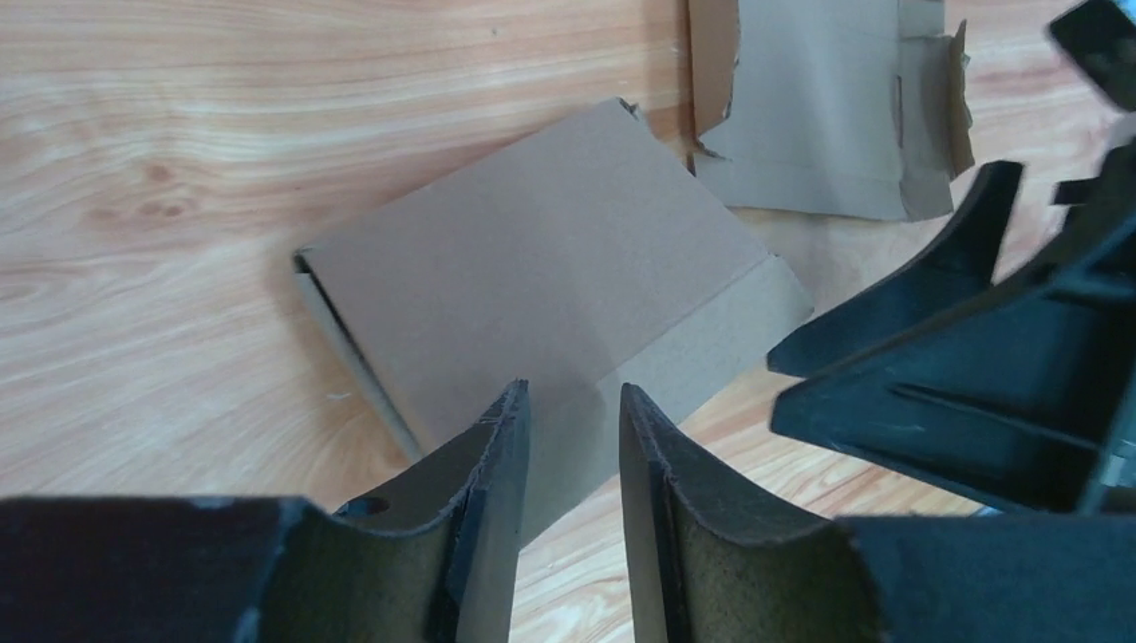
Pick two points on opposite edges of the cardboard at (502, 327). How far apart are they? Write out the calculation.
Actual span ≈ 12.8 cm
Edges: (385, 418), (696, 179)
Span in the image = √((696 − 385)² + (418 − 179)²) = 392 px
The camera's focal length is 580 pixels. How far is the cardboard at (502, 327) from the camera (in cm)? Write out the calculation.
Depth = focal length × actual span / span in the image = 580 × 12.8 / 392 = 18.9 cm
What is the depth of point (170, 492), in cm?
17.3
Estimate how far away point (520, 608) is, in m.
0.224
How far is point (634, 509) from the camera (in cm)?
10.5
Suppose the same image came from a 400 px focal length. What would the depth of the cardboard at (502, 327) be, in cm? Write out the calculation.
Depth = focal length × actual span / span in the image = 400 × 12.8 / 392 = 13.1 cm
